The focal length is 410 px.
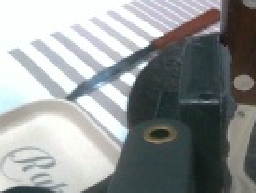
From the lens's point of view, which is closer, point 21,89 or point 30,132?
point 30,132

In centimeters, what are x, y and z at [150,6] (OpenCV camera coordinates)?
(2.7, -10.6, 47.6)

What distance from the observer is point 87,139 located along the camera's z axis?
1.062ft

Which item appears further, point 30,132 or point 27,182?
point 30,132

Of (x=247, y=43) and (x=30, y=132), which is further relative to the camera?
(x=30, y=132)

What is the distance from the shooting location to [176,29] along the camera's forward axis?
42.1 centimetres

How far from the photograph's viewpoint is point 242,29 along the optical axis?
0.262ft

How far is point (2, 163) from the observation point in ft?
1.028

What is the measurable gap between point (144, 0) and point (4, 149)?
0.247 metres

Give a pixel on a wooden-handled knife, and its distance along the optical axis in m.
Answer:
(168,38), 0.410 m

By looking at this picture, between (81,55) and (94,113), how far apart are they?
8.4 centimetres

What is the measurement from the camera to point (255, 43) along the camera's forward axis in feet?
0.268

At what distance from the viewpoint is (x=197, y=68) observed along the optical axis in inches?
3.00

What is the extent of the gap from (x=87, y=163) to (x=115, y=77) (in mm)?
99

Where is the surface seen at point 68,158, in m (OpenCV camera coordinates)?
(-0.041, 0.043, 0.312)

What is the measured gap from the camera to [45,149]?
32.1 centimetres

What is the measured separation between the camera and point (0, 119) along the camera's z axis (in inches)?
13.17

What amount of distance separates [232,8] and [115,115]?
0.892 feet
